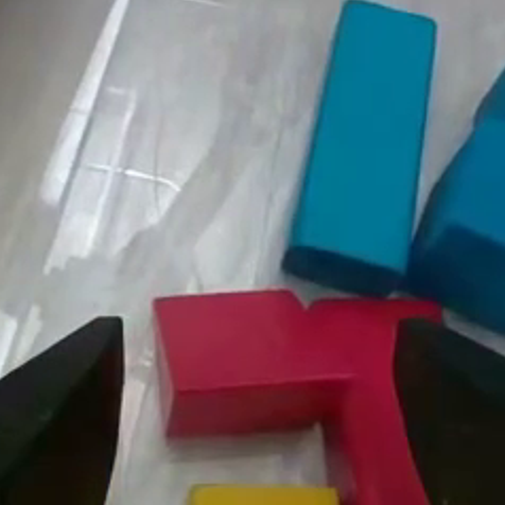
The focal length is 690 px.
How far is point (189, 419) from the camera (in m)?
0.13
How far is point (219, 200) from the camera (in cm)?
16.4
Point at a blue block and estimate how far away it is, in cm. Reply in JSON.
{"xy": [346, 253], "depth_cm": 14.1}
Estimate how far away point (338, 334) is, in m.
0.13
